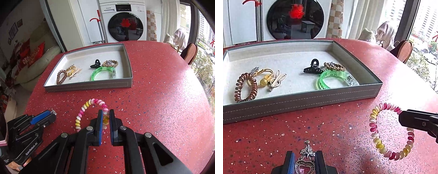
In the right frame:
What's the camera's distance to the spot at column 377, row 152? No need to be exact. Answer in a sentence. Looking through the camera, the spot at column 377, row 152 is about 180 mm away.
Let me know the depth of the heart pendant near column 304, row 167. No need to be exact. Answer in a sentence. The heart pendant near column 304, row 167 is at a depth of 109 mm.
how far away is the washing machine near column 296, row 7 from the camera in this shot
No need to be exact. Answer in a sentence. Relative to the camera, the washing machine near column 296, row 7 sits at a depth of 1046 mm.
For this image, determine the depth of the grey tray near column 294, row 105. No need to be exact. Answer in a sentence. From the lens, the grey tray near column 294, row 105 is about 197 mm away.
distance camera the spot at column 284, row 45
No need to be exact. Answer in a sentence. Seen from the camera, the spot at column 284, row 45 lies at a depth of 343 mm.
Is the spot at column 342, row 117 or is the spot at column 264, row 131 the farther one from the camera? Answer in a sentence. In terms of distance to the camera, between the spot at column 342, row 117 and the spot at column 264, row 131 the larger belongs to the spot at column 342, row 117.
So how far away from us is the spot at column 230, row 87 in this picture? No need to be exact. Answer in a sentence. Relative to the camera, the spot at column 230, row 87 sits at a depth of 216 mm.
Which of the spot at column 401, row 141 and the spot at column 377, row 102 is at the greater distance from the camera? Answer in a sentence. When the spot at column 401, row 141 and the spot at column 377, row 102 are compared by camera distance, the farther is the spot at column 377, row 102.
